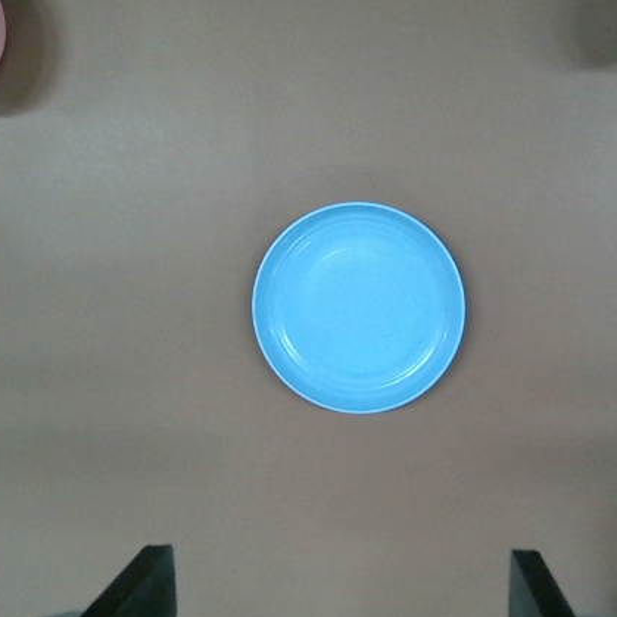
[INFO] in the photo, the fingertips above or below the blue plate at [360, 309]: below
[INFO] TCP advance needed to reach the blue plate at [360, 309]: 39.6 cm
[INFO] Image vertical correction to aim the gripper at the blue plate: up
